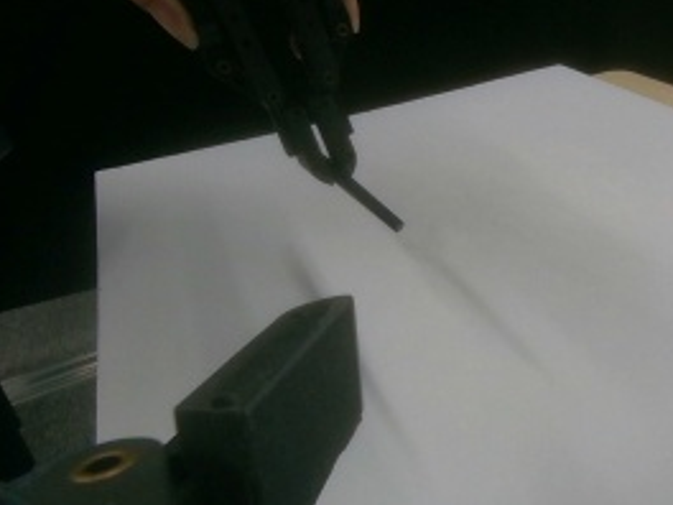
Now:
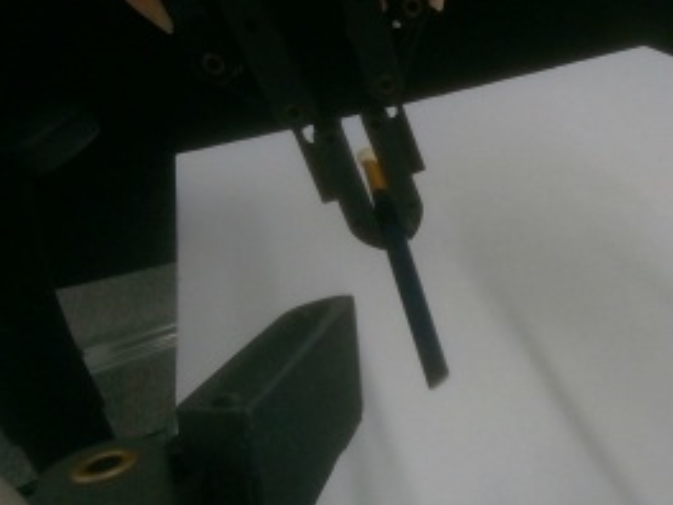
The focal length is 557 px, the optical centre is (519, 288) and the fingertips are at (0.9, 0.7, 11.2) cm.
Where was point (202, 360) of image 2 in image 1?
[127, 389]
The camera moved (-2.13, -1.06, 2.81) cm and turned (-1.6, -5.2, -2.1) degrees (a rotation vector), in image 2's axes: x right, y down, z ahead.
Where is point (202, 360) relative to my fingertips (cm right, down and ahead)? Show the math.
In image 1: (127, 389)
Lens distortion: small
Corrected for the turn = (127, 389) rotated by (1.6, 5.2, 2.1) degrees = (197, 355)
Parallax in x = 197 - 202 = -5 px, too small to triangulate
Depth by eye ≈ 28.1 cm
Right of the camera = (x - centre x) * depth / focal length = (202 - 519) * 28.1 / 557 = -16.0 cm
Down from the camera = (y - centre y) * depth / focal length = (360 - 288) * 28.1 / 557 = 3.6 cm
From the fingertips = (right, down, depth) - fingertips = (-16.0, 3.6, 28.1) - (0.9, 0.7, 11.2) = (-16.9, 2.9, 16.9) cm
Between the fingers? no
